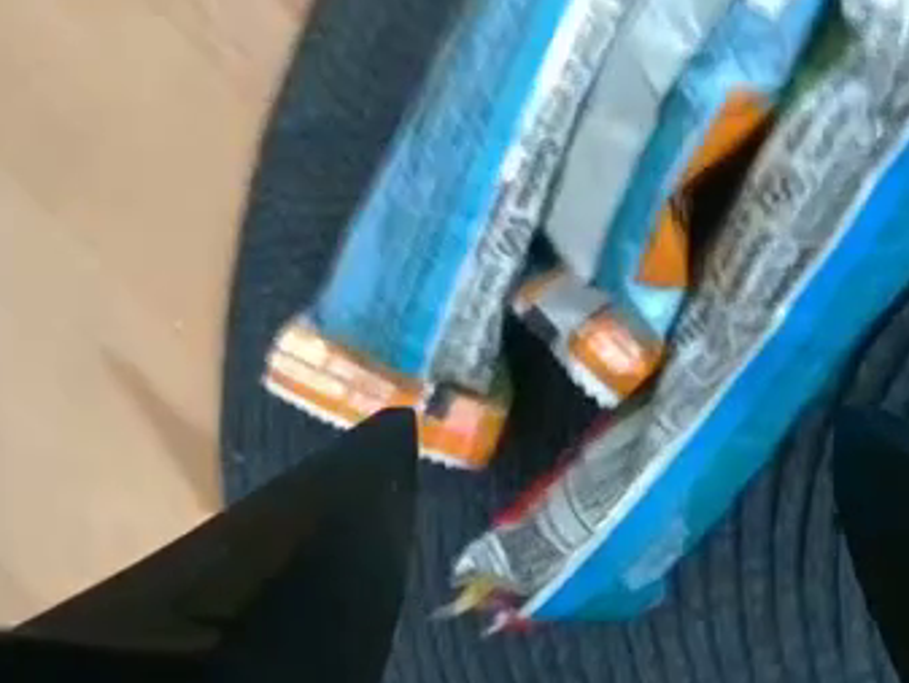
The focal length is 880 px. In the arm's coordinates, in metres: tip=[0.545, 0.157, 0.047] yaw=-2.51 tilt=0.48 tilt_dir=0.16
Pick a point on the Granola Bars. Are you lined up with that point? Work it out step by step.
Granola Bars: at (753, 265)
Where the gripper would land: (666, 408)
Gap right in the image ≈ 0.011 m
Gap up in the image ≈ 0.020 m
Image right, in the arm's axes = (cos(yaw), sin(yaw)) = (cos(-2.51), sin(-2.51)) = (-0.807, -0.590)
Image up, in the arm's axes = (-sin(yaw), cos(yaw)) = (0.590, -0.807)
Move = gap right * image right + gap up * image up = 0.011 * (-0.807, -0.590) + 0.020 * (0.590, -0.807) = (0.003, -0.023) m
Goal = tip + move = (0.545, 0.157) + (0.003, -0.023) = (0.548, 0.134) m
Length of the move = sqrt(0.003^2 + (-0.023)^2) = 0.023 m
Lined up (within 0.02 m)? 0.023 >= 0.02, so no
